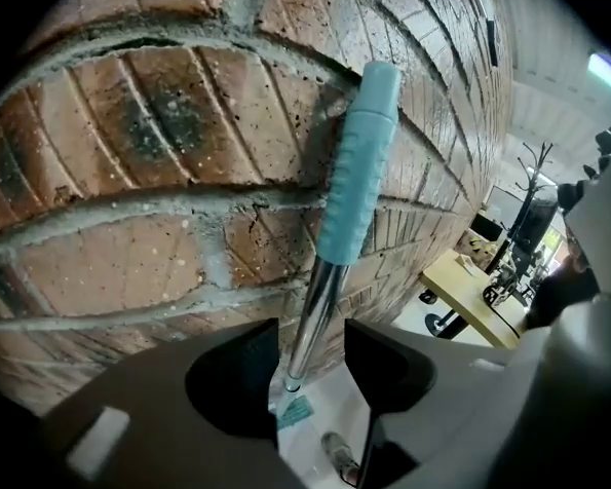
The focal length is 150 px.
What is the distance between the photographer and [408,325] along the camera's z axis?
109.1cm

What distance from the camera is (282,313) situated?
0.422 ft

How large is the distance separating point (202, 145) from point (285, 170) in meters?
0.034

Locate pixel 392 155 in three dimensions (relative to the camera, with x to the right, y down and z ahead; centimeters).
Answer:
(6.1, -6.3, 9.2)

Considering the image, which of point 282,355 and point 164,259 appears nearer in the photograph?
point 164,259

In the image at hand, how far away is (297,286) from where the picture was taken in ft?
0.381

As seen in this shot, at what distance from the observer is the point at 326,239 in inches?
3.25

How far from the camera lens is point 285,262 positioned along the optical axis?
9.6 cm

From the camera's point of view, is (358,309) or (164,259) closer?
(164,259)

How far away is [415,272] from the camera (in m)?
0.397

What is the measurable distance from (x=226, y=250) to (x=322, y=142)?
0.068m

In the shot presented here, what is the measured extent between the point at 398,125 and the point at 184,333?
20.2 centimetres

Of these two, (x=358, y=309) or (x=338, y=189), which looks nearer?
(x=338, y=189)

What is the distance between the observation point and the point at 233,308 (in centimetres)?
9.4

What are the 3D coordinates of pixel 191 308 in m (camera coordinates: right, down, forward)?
(-0.068, 0.038, 0.076)

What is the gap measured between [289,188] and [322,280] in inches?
1.98

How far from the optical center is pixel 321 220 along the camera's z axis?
9.2 cm

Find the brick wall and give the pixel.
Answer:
[132,143]
